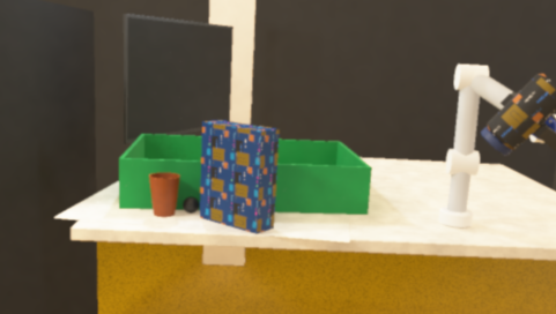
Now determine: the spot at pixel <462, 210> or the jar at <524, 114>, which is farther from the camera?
The spot at pixel <462, 210>, it's more distant.
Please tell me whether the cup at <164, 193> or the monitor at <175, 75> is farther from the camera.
That's the monitor.
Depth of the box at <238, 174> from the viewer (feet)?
Around 4.2 feet.
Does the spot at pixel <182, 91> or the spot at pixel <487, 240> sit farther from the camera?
The spot at pixel <182, 91> is further.
